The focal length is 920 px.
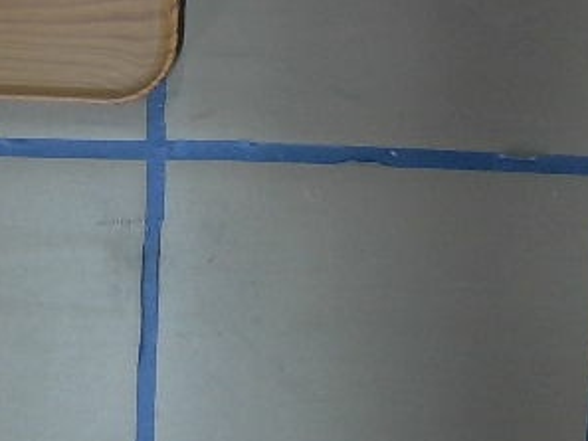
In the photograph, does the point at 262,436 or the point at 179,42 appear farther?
the point at 262,436

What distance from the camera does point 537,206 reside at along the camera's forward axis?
1.611 feet

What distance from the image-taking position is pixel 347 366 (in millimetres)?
496

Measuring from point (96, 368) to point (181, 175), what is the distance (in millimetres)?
116

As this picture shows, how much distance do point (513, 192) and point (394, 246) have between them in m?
0.066

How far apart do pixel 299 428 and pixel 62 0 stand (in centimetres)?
25.9

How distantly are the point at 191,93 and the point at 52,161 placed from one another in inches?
3.19

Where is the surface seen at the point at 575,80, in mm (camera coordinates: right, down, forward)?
(140, -70, 484)

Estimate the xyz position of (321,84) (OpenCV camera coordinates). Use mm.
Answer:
(14, -70, 476)

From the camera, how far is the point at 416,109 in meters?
0.481

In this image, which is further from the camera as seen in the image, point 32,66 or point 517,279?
point 517,279

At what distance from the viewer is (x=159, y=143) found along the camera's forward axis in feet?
1.557

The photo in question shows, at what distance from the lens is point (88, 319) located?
0.485 metres

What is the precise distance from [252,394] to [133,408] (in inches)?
2.58

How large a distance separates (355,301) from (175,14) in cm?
17.6

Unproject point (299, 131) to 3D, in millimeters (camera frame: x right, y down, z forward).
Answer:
(3, -46, 479)

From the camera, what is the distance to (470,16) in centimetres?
47.6

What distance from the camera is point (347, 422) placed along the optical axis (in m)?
0.500

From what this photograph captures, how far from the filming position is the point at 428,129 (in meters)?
0.482

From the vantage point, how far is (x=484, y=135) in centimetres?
48.5
